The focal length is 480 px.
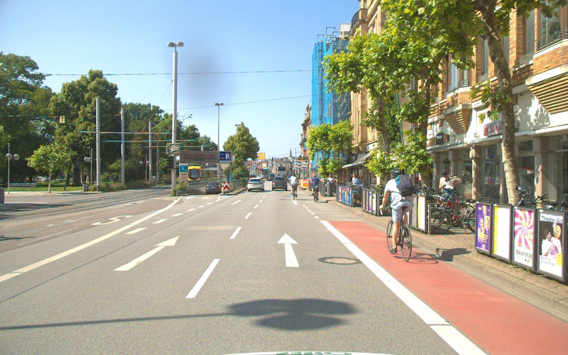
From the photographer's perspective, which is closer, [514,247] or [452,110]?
[514,247]

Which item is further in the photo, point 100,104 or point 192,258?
point 100,104

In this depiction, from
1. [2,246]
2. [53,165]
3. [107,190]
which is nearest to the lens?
[2,246]

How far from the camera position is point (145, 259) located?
9.68 meters

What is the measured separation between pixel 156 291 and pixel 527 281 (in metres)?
5.41

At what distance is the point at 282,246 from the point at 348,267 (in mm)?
2861

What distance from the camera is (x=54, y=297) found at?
6675 mm

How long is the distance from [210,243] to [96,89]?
58077 mm

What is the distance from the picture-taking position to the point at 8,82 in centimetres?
7304

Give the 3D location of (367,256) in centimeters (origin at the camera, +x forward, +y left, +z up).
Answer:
(992, -165, -161)

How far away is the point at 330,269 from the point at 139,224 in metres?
10.8

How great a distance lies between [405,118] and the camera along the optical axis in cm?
1708

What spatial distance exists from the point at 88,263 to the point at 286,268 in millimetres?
3976

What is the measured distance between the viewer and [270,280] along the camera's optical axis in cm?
724

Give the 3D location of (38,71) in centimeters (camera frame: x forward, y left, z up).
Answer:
(7980, 4173, 1650)

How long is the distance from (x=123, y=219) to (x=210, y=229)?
234 inches

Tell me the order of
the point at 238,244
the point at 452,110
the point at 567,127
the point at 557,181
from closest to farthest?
the point at 238,244 → the point at 567,127 → the point at 557,181 → the point at 452,110

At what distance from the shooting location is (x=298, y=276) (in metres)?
7.72

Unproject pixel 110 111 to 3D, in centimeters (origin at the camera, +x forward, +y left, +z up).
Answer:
(6408, 2385, 810)

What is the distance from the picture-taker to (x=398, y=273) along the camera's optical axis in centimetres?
814

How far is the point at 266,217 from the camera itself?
19053 millimetres

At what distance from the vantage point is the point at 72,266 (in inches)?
364

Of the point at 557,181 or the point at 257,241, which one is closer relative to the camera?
the point at 257,241
